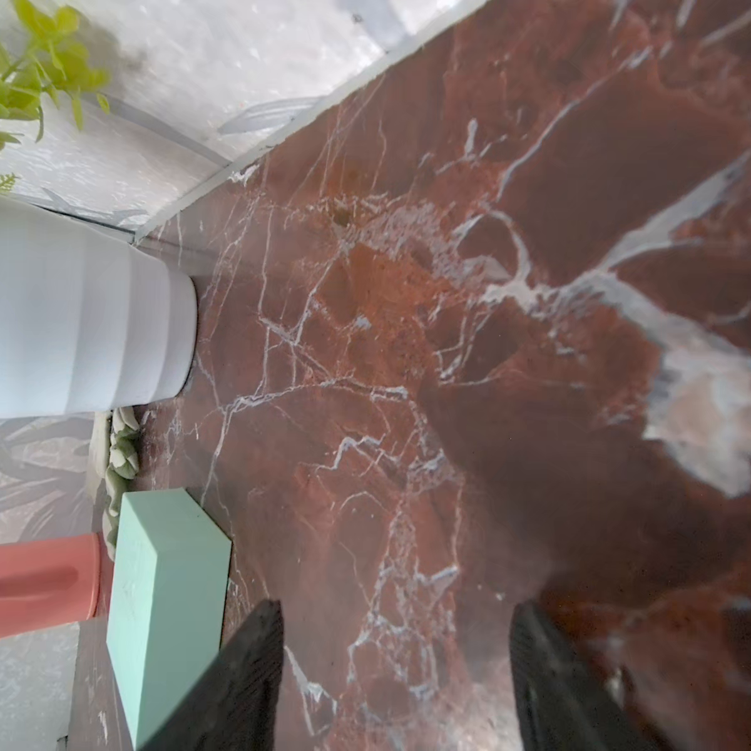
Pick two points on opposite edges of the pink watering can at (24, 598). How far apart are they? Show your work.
Real span ≈ 9.6 cm
Edge pixels: (13, 543), (32, 631)
Span in the image = √((32 - 13)² + (631 - 543)²) = 90 px
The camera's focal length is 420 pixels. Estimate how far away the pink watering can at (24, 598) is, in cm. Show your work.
Distance from the camera = focal length × real span / span in the image = 420 × 9.6 / 90 = 44.8 cm
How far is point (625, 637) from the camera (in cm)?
8.2
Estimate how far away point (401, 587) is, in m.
0.129
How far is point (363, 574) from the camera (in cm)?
14.3
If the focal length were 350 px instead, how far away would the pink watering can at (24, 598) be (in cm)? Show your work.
Distance from the camera = focal length × real span / span in the image = 350 × 9.6 / 90 = 37.3 cm
